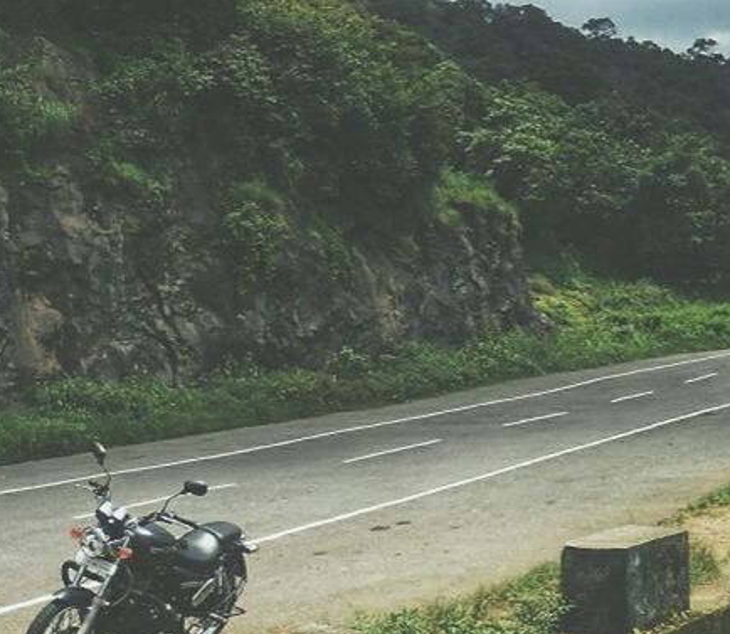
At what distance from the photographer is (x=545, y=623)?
5.65 meters

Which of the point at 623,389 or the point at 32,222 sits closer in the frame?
the point at 32,222

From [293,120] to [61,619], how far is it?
19839 mm

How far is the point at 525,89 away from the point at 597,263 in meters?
11.7

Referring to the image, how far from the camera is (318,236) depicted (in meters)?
26.9

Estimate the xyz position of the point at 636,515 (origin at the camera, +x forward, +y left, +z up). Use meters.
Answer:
(11.46, -2.36, -1.72)

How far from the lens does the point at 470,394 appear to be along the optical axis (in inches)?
1022

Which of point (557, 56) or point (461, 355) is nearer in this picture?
point (461, 355)

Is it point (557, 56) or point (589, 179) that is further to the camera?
point (557, 56)

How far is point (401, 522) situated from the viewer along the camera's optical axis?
11954mm

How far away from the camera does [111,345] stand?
21129 mm

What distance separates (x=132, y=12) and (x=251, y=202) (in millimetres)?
4521

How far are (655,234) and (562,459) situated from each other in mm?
38668

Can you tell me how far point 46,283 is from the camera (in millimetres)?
20318

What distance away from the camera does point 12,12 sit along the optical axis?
2241 cm

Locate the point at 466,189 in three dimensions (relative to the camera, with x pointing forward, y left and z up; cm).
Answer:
(3633, -283, 355)

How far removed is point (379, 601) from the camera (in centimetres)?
877

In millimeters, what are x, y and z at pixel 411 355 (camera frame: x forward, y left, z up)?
(28220, -999, -817)

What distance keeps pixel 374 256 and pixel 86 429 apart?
1247 cm

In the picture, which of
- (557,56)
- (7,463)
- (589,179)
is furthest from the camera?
(557,56)

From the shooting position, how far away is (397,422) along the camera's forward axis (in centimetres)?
2083

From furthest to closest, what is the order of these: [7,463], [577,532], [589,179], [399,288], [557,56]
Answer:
[557,56]
[589,179]
[399,288]
[7,463]
[577,532]

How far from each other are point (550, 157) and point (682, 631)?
44116 millimetres
